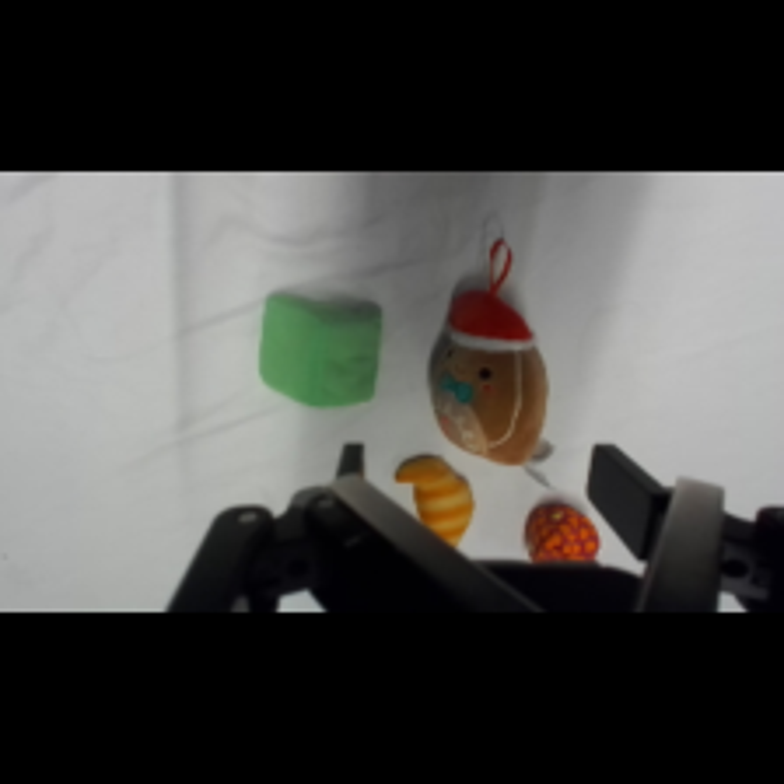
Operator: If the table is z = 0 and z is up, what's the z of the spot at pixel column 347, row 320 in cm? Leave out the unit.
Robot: 2.6
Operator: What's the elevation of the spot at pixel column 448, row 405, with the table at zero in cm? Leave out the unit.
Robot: 6.7
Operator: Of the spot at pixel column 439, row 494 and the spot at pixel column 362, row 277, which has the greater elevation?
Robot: spot at pixel column 439, row 494
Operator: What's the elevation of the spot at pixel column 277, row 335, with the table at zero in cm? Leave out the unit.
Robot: 2.0
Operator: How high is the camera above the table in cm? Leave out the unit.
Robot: 37.8
